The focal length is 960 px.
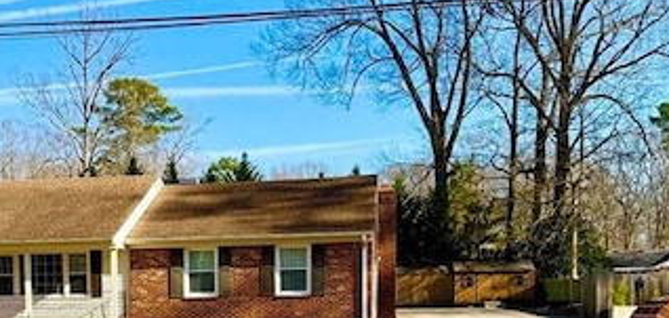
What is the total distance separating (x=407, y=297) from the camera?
130 ft

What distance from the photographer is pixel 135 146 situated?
1893 inches

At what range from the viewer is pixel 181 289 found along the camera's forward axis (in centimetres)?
2210

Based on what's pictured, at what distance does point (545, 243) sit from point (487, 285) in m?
2.93

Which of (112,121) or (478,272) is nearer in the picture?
(478,272)

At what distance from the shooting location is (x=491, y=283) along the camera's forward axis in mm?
39775

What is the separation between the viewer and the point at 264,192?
2482 centimetres

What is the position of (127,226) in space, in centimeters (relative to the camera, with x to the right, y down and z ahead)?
(-486, 159, 2220)

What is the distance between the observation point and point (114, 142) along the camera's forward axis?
155 ft

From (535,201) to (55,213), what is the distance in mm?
23220

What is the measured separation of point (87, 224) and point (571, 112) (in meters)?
23.8

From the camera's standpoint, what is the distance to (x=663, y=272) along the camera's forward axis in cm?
2800

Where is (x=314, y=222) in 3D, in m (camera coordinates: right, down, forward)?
(-0.48, 1.45, 22.21)

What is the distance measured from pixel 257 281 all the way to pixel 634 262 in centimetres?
3014

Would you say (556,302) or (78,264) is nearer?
(78,264)

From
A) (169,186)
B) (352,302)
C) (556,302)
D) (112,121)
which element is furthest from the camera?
(112,121)

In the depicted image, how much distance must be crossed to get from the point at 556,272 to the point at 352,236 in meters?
21.0

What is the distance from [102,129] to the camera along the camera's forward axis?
152 ft

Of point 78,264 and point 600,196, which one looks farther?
point 600,196

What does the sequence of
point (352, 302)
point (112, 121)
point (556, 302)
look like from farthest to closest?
point (112, 121) → point (556, 302) → point (352, 302)

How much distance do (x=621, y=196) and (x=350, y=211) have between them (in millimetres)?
29504

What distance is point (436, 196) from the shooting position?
4106cm

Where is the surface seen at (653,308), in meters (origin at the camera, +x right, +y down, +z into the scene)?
(1.83, 0.86, 5.86)
